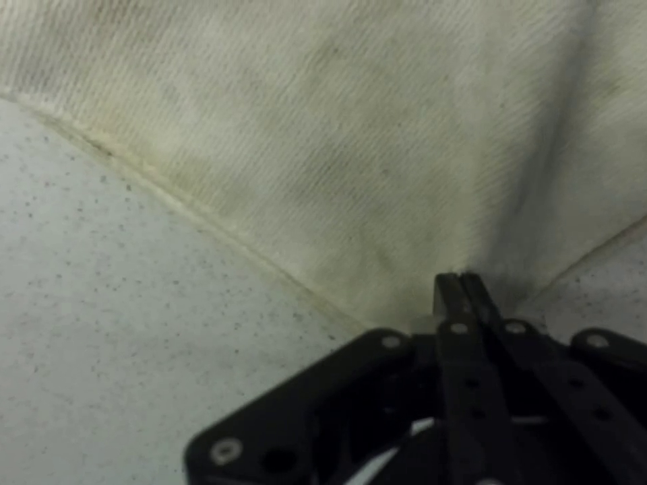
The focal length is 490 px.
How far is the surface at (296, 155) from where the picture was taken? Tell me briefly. I'd estimate 7.2 inches.
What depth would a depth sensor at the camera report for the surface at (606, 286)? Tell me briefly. It's about 7.5 inches away.
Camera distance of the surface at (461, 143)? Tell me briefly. It's roughly 6.7 inches from the lens.
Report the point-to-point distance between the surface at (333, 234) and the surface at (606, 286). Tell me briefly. It's about 4.4 inches.
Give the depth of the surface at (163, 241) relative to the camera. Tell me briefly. Approximately 8.4 inches.
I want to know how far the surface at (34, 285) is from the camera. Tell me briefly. Depth: 9.3 inches.
